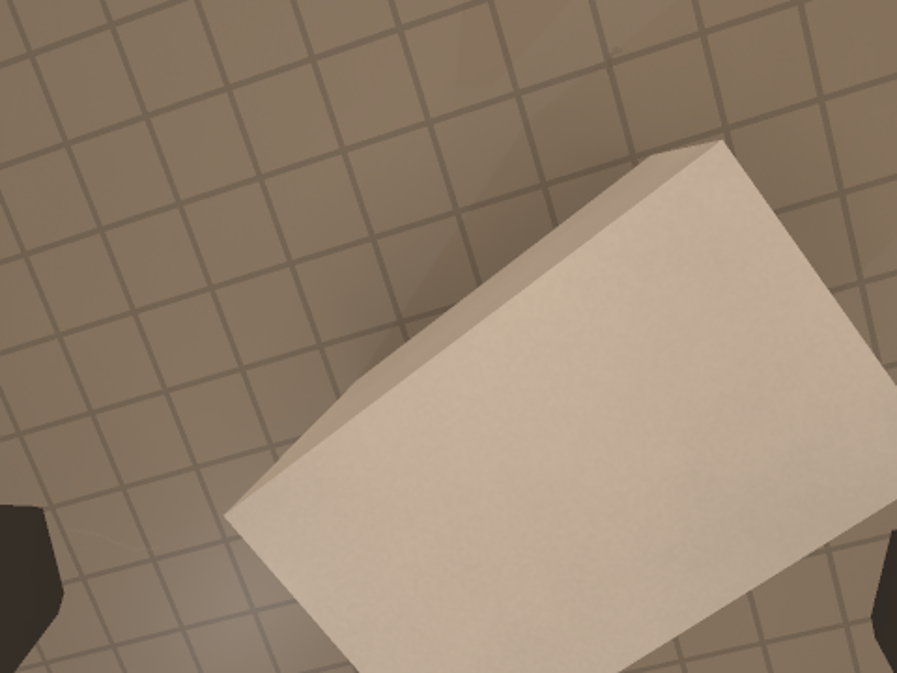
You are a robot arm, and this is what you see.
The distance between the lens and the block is 3.7 inches.
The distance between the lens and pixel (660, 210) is 3.5 inches.
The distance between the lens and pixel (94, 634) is 7.3 inches.
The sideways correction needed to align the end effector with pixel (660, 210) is 0.9 inches to the right.
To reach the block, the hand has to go right.
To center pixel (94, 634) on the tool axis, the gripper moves 3.8 inches to the left and 3.1 inches down.
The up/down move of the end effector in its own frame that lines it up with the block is 0.3 inches up.
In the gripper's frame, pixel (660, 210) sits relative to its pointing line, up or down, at 1.5 inches up.
